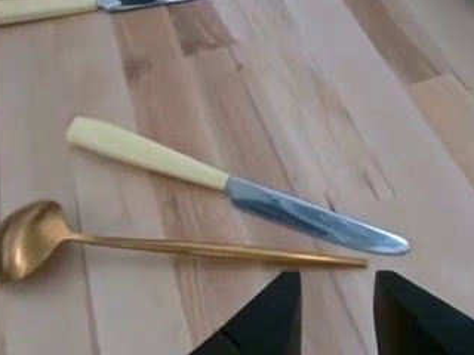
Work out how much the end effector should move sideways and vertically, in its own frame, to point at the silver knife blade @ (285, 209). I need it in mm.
The gripper should go 17 mm to the left and 42 mm down.
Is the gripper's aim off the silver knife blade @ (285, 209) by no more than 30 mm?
No
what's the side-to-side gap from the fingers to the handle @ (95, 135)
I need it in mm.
That's 134 mm to the left.
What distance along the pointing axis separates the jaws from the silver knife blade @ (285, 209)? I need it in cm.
I'd say 16 cm.
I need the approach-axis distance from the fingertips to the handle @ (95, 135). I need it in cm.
Close to 19 cm.
